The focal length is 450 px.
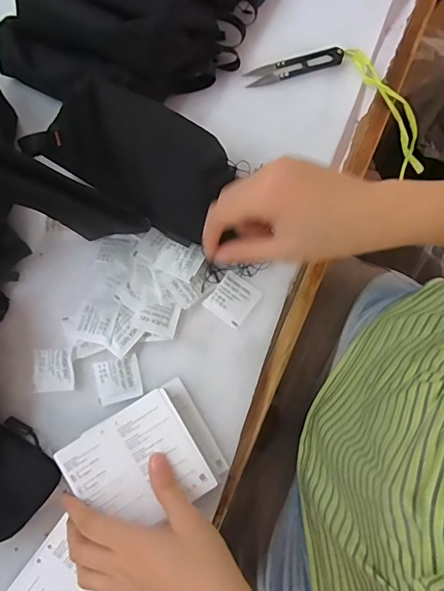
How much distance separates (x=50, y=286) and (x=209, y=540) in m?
0.262

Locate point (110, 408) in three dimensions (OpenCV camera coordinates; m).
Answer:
(-0.098, 0.100, 0.395)

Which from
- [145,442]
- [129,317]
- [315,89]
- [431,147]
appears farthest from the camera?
[431,147]

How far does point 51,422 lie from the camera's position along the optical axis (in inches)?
15.55

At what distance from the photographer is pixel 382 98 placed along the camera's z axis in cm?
46.0

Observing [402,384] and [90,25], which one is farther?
[90,25]

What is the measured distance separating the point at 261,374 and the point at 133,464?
13.4cm

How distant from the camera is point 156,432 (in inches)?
14.58

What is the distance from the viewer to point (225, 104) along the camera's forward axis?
0.457m

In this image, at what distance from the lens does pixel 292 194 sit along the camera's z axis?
0.983 feet

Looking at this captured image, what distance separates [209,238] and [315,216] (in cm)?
8.2

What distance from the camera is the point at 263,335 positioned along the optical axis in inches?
16.29

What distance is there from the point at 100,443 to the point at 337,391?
22.3cm

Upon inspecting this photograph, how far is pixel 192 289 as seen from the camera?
412 millimetres

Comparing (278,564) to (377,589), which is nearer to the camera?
(377,589)

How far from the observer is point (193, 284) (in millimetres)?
412

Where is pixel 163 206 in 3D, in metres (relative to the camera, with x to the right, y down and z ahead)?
(-0.051, -0.077, 0.386)

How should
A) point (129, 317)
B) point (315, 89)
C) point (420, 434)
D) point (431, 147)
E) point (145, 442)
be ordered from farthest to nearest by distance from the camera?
1. point (431, 147)
2. point (315, 89)
3. point (129, 317)
4. point (145, 442)
5. point (420, 434)

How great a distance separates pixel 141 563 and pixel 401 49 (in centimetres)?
53.9

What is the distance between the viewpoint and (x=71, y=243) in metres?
0.431

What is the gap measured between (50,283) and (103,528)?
0.221m

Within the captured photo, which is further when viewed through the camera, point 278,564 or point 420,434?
point 278,564

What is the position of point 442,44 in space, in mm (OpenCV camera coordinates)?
(329, -374, 666)
